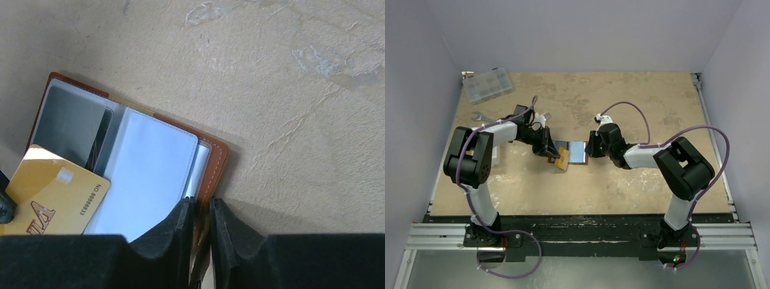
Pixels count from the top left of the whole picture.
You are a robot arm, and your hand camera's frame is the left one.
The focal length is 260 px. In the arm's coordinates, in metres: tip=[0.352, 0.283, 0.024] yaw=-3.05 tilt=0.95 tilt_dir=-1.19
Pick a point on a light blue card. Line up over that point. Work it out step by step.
Light blue card: at (146, 175)
Spot straight below the gripper: (204, 193)
Gap right in the picture ≈ -0.038 m
Gap up in the picture ≈ 0.011 m
Picture right, in the arm's axes = (cos(yaw), sin(yaw)) = (cos(-3.05), sin(-3.05)) = (-0.996, -0.091)
Picture up, in the arm's axes = (-sin(yaw), cos(yaw)) = (0.091, -0.996)
Move = gap right × picture right + gap up × picture up = -0.038 × (-0.996, -0.091) + 0.011 × (0.091, -0.996) = (0.039, -0.007) m
New position = tip + move = (0.352, 0.283) + (0.039, -0.007) = (0.391, 0.276) m
Length of the move = √(0.039² + (-0.007)²) = 0.040 m
Lined up to begin with (within 0.02 m)? 0.040 ≥ 0.02, so no
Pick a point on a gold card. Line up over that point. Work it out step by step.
Gold card: at (45, 204)
Spot straight below the gripper: (204, 193)
Gap right in the picture ≈ -0.102 m
Gap up in the picture ≈ -0.009 m
Picture right, in the arm's axes = (cos(yaw), sin(yaw)) = (cos(-3.05), sin(-3.05)) = (-0.996, -0.091)
Picture up, in the arm's axes = (-sin(yaw), cos(yaw)) = (0.091, -0.996)
Move = gap right × picture right + gap up × picture up = -0.102 × (-0.996, -0.091) + (-0.009) × (0.091, -0.996) = (0.101, 0.018) m
New position = tip + move = (0.352, 0.283) + (0.101, 0.018) = (0.453, 0.301) m
Length of the move = √(0.101² + 0.018²) = 0.103 m
Lined up to begin with (within 0.02 m)? 0.103 ≥ 0.02, so no
